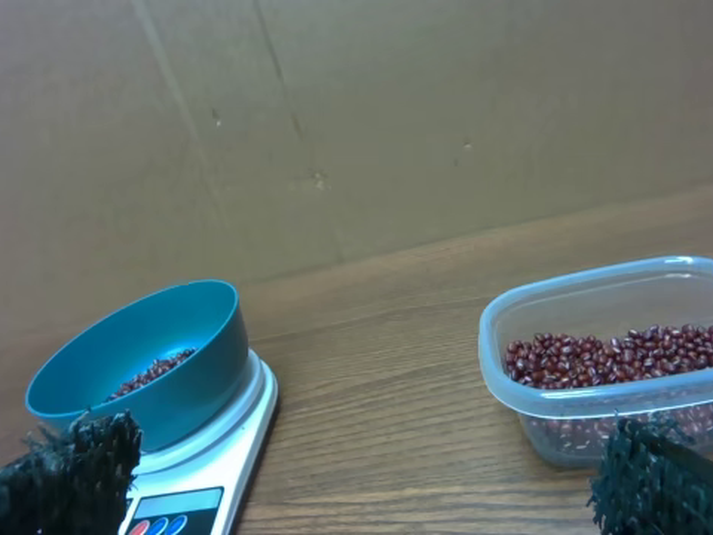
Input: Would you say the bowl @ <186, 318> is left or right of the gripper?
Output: left
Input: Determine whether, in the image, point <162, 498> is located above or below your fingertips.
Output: below
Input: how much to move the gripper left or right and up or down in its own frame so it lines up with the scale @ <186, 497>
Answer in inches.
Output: left by 5.1 inches, down by 8.2 inches
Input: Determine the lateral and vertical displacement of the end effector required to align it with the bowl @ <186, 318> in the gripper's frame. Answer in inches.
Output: left by 7.1 inches, down by 6.5 inches
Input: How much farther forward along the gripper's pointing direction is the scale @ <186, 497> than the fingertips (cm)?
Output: 15.9 centimetres
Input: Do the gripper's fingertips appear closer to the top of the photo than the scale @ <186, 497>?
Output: yes
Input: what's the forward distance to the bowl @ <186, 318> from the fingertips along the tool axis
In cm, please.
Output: 32.2 centimetres
